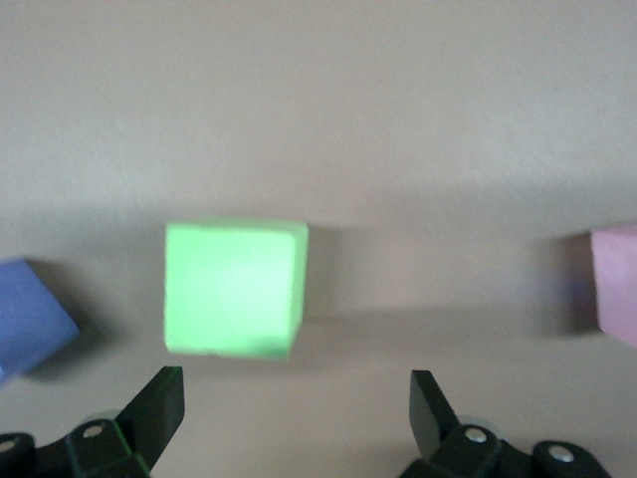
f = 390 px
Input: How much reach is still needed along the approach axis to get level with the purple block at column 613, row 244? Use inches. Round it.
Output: 2
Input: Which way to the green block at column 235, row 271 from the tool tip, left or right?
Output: left
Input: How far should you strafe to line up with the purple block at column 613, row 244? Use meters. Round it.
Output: right by 0.17
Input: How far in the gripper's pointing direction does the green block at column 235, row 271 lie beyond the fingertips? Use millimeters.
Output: 17
